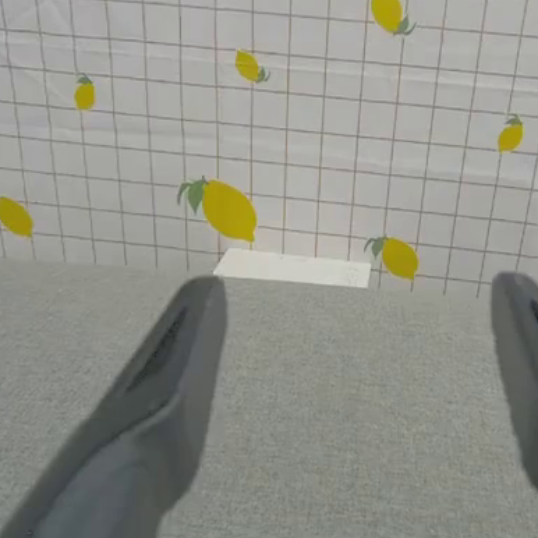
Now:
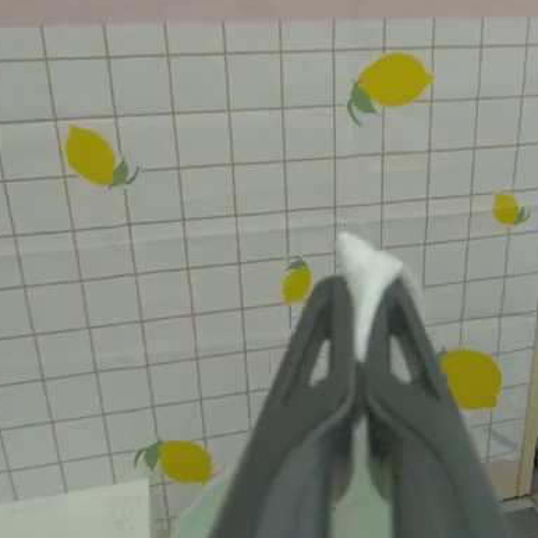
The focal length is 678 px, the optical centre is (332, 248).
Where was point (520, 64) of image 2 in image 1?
out of view
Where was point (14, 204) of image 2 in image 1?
[330, 35]
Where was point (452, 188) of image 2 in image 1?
out of view
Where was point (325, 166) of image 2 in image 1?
out of view
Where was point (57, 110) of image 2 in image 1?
out of view
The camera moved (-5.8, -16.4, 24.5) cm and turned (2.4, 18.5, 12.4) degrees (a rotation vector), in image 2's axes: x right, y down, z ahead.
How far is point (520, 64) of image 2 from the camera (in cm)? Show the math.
Match in image 1: out of view, so can't triangulate
Depth by eye ≈ 67.8 cm
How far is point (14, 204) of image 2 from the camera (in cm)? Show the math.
Match in image 1: (330, 35)
Lens distortion: small
Without the rotation = (330, 35) rotated by (-2.4, -18.5, -12.4) degrees = (59, 83)
Parallax in y = 83 − 204 = -121 px
Pixels from centre = 83 − 248 = -165 px
Depth = (focal length × move down − pixels from centre × move ahead) ÷ parallax = (678 × (-16.4) − (-165) × 24.5) ÷ (-121) = (-11119.2 − (-4042.5)) ÷ (-121) = -7076.7 ÷ (-121) = 58.5 cm
